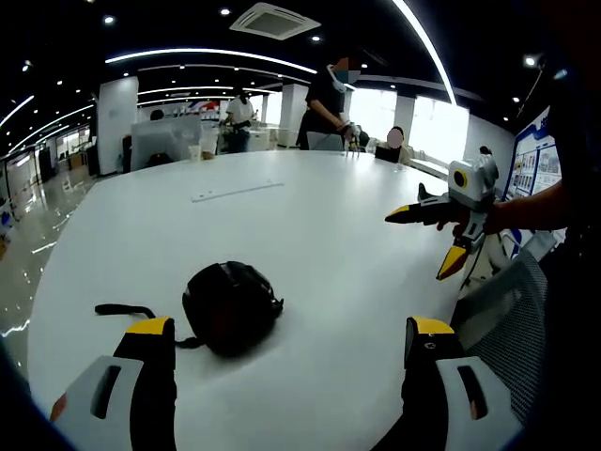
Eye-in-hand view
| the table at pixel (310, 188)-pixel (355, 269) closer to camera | pixel (355, 269) |
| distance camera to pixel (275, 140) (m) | 5.631 |
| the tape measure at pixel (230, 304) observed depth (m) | 0.148 |
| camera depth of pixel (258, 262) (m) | 0.306 |
